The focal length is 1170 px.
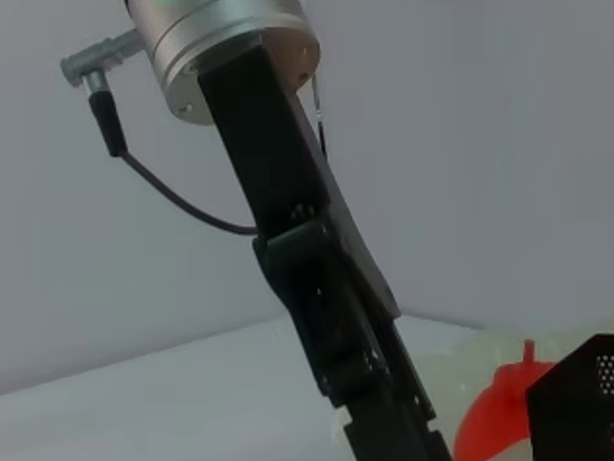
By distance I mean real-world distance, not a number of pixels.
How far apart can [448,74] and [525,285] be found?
17.6 cm

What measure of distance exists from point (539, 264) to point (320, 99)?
308mm

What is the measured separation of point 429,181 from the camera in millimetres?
965

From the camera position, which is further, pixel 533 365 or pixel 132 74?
pixel 132 74

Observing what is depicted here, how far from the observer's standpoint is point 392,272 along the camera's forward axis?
1043 mm

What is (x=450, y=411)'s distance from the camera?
657 millimetres

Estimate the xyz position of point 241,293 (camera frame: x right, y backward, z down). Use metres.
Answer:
(-0.060, -1.073, 0.057)

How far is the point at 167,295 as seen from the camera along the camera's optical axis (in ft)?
3.419

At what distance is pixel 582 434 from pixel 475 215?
523mm

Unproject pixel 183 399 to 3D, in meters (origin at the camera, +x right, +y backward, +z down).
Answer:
(-0.090, -0.872, 0.124)

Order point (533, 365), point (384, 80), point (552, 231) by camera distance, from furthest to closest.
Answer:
point (384, 80) → point (552, 231) → point (533, 365)

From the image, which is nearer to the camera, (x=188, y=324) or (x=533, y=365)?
(x=533, y=365)

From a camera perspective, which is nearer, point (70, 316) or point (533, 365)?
point (533, 365)

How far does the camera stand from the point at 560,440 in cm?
41.3

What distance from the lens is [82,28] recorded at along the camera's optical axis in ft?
3.236

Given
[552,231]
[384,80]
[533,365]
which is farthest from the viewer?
[384,80]

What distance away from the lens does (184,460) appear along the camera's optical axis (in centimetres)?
73.8

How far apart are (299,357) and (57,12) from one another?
1.135 feet

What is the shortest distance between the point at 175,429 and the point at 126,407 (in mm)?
77

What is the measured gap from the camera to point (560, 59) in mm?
803

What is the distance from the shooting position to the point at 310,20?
1070 mm

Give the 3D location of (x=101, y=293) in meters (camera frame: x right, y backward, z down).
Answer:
(-0.175, -1.016, 0.053)

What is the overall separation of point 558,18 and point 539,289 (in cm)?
20.7
